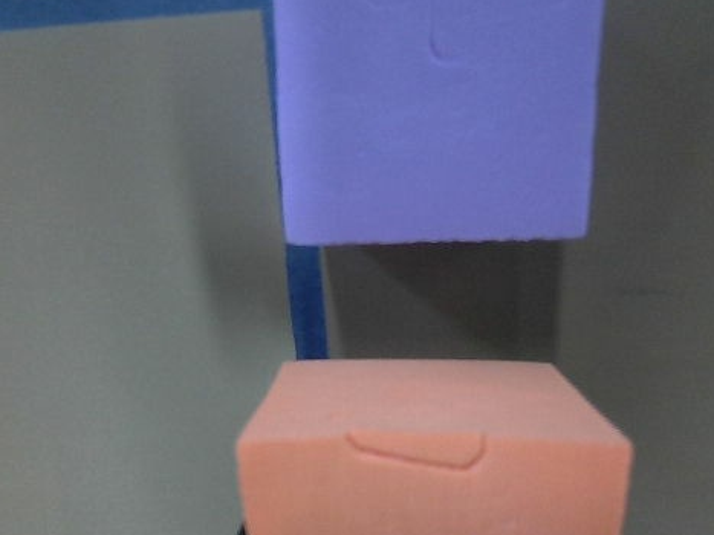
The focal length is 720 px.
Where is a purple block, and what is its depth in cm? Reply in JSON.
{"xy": [438, 101], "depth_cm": 12.2}
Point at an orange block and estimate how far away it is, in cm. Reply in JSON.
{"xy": [434, 503], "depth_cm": 11.2}
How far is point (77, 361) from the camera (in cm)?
21.3
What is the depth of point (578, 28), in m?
0.117
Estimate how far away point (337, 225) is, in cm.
13.1
